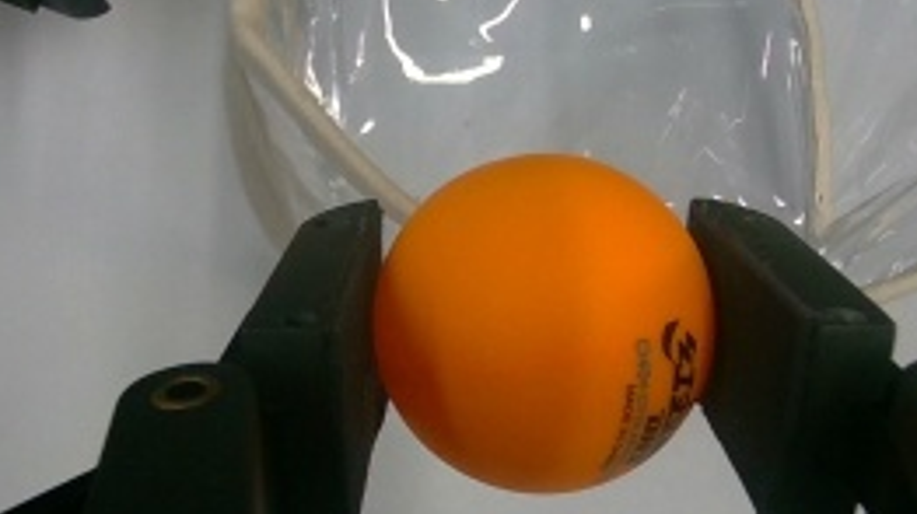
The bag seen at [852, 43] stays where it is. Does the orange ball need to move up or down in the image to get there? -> Up
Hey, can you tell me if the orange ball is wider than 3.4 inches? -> No
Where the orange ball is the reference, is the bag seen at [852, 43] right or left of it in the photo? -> Right
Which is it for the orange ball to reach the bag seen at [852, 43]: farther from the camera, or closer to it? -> Farther
